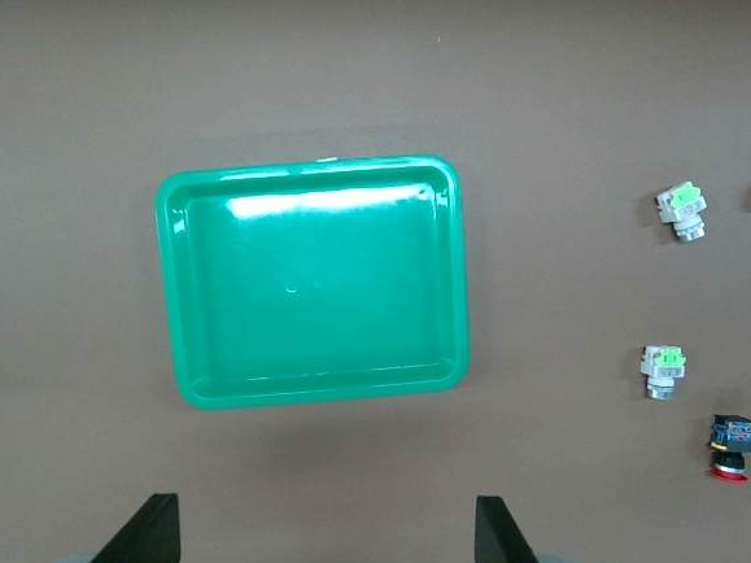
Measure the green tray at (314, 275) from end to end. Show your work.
Actual size ≈ 33.1 cm
Endpoints: (166, 293), (463, 269)
Size in the image = √((463 - 166)² + (293 - 269)²) = 298 px
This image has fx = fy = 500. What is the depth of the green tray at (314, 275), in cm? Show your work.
Distance from the camera = focal length · actual size / size in the image = 500 · 33.1 / 298 = 55.5 cm
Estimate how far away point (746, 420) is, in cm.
61.4
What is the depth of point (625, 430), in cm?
63.1
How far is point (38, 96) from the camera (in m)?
0.552
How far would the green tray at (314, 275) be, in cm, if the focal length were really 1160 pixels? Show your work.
Distance from the camera = focal length · actual size / size in the image = 1160 · 33.1 / 298 = 128.8 cm
